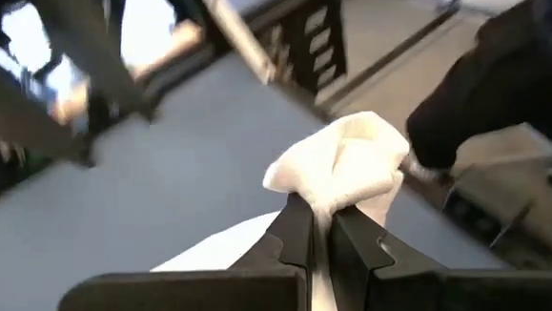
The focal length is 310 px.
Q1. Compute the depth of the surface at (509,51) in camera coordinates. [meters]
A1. 0.543 meters

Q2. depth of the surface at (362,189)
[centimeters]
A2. 9.0 centimeters

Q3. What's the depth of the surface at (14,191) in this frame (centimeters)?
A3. 43.9 centimeters

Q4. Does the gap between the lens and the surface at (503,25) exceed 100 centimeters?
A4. no

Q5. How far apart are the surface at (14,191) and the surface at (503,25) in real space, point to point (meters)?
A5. 0.862 meters

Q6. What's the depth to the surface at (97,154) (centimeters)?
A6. 44.7 centimeters

